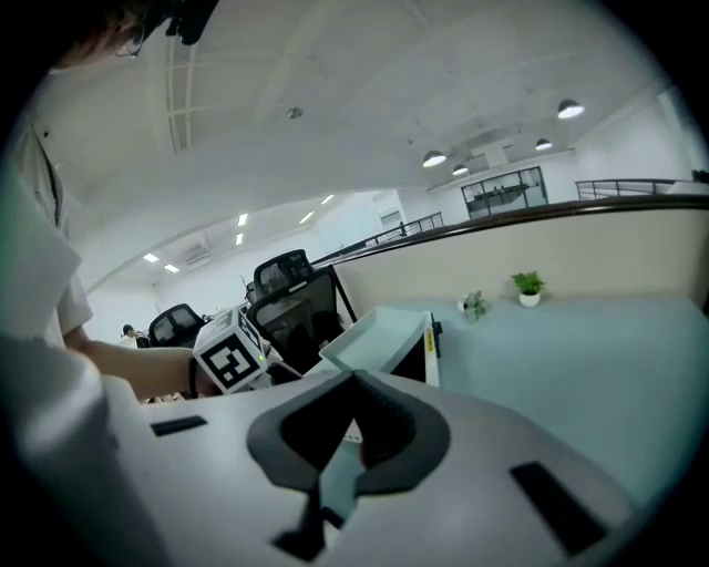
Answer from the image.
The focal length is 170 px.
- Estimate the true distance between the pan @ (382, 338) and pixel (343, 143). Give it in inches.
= 161.9
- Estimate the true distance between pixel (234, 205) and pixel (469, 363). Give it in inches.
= 118.9
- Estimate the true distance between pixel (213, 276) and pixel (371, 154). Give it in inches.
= 268.2
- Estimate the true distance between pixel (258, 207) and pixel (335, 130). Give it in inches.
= 91.9
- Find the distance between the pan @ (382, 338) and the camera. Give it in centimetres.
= 38.1
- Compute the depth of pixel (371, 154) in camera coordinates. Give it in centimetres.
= 351.8
